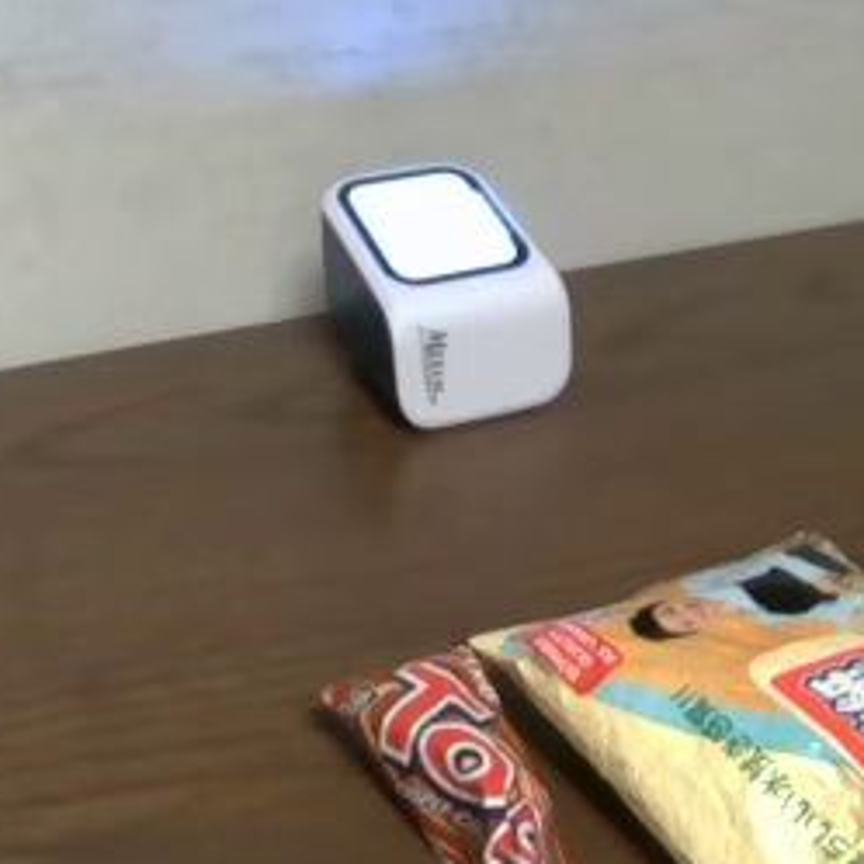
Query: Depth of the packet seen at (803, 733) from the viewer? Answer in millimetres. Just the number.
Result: 282
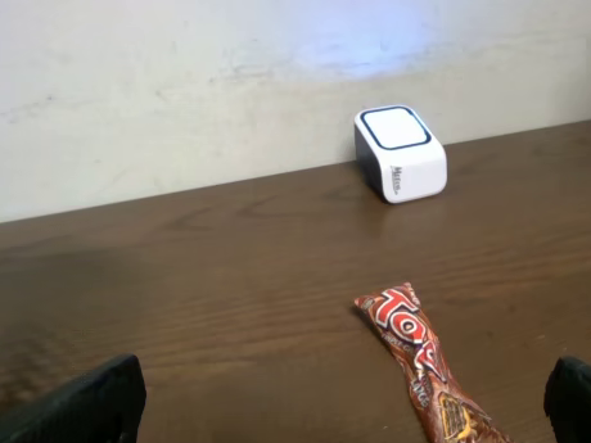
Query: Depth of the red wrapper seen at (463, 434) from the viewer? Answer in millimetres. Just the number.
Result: 235
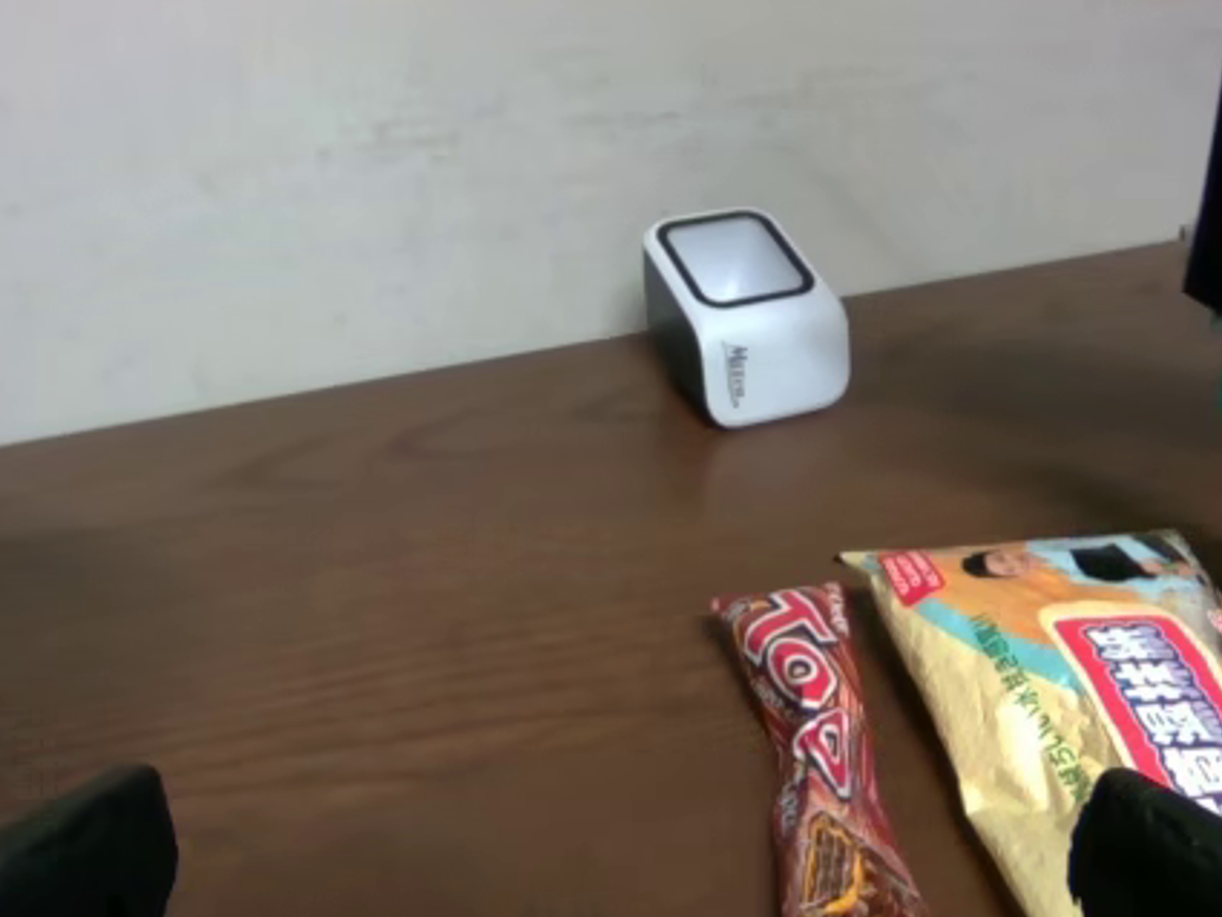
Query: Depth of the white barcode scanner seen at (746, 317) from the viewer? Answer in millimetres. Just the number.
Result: 501
